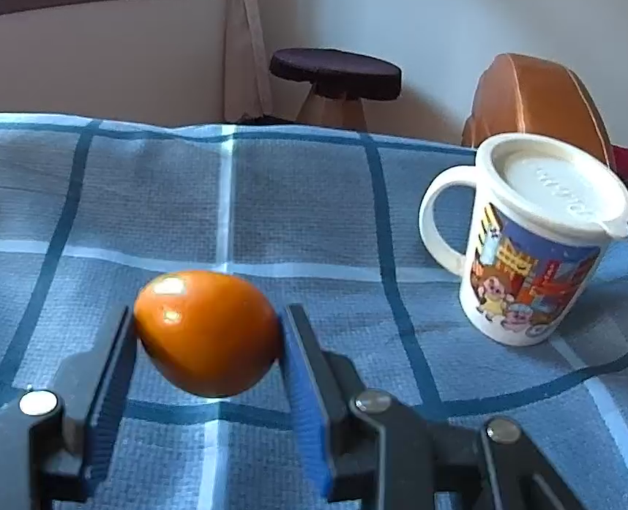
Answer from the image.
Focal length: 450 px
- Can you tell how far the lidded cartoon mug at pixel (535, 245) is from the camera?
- approx. 20.4 cm
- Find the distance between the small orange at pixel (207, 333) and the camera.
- approx. 10.5 cm
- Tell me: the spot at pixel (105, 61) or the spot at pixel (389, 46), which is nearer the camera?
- the spot at pixel (105, 61)
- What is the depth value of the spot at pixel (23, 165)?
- approx. 26.2 cm
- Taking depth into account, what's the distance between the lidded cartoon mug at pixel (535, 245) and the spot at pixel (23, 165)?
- approx. 32.5 cm
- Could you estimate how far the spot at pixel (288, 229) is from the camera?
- approx. 28.5 cm
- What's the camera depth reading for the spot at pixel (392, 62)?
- approx. 221.9 cm
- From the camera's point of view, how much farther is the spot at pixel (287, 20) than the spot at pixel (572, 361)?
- approx. 203.2 cm
